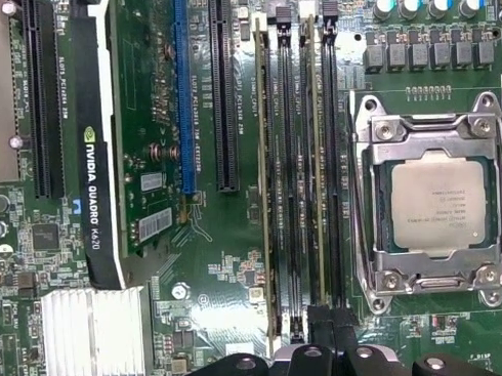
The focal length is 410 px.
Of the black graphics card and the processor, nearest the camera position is the black graphics card.
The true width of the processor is 4.4 cm.
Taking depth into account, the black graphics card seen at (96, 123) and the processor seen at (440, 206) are 14.3 cm apart.
